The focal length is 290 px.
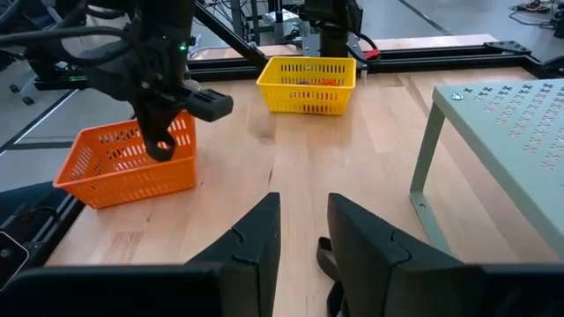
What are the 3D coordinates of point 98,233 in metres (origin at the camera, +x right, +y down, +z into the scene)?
(-0.204, 0.087, 0.318)

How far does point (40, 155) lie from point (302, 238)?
219.9 centimetres

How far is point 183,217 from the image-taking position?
1.077 ft

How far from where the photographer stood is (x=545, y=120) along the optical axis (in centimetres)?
19.8

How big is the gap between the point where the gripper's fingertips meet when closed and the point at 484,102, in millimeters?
197

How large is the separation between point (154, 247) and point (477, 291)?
0.316 metres

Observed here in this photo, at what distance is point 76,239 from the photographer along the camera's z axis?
0.313m

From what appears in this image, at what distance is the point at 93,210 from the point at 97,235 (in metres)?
0.042

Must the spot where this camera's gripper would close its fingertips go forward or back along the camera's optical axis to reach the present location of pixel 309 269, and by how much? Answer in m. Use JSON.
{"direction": "forward", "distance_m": 0.162}

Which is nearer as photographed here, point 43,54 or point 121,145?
point 121,145

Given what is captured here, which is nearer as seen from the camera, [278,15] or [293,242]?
[293,242]

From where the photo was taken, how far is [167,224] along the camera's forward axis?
1.053 feet

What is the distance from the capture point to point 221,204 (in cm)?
33.9

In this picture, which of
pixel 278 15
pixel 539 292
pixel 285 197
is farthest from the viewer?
pixel 278 15

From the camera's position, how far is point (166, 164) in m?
0.317

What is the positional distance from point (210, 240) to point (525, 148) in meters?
0.277

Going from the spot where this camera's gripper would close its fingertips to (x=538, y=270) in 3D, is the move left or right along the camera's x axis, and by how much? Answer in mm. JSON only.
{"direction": "right", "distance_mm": 21}

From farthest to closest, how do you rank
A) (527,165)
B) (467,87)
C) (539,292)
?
(467,87), (527,165), (539,292)

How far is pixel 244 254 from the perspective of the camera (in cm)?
6.1

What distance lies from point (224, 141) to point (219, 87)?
18.1 centimetres

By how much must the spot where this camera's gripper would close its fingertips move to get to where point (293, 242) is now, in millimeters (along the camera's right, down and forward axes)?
(3, 70, 185)

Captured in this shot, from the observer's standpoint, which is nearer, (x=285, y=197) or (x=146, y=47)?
(x=146, y=47)

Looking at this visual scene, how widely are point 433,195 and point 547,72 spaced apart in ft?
1.295

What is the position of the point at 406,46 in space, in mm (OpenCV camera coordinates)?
(286, -250, 646)

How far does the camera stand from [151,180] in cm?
33.1

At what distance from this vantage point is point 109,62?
27.3 cm

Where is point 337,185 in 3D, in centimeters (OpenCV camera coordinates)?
(6.9, 3.5, 35.1)
